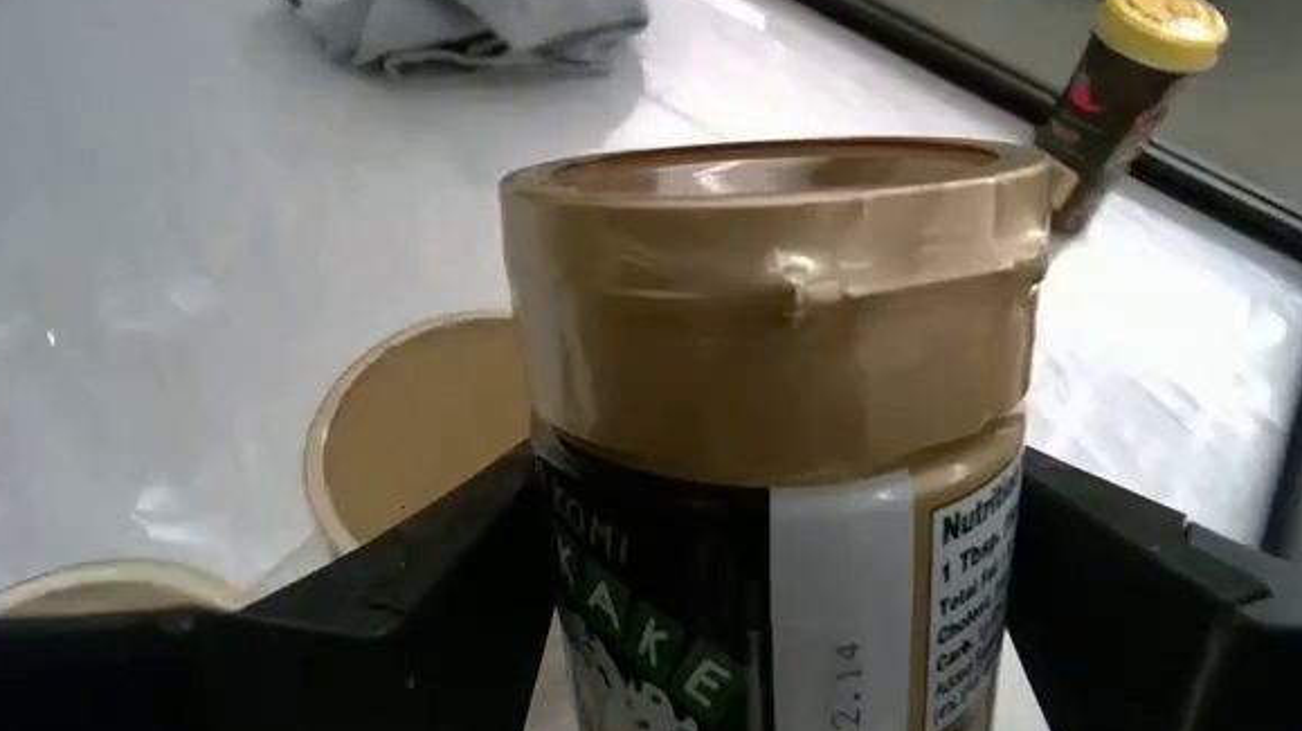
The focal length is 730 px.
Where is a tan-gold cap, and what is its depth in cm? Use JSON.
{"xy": [1159, 23], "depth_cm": 29.3}
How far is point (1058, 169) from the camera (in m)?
0.346
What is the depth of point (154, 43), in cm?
36.5
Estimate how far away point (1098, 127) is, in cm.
32.3
